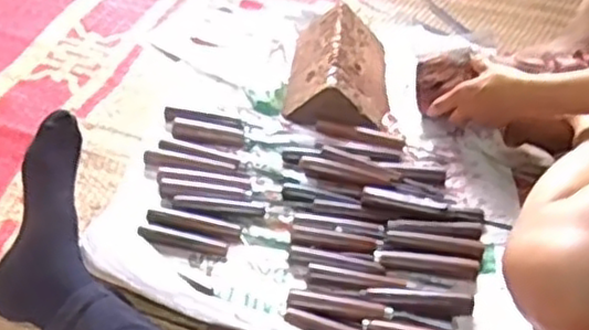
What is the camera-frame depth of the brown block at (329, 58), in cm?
100.8
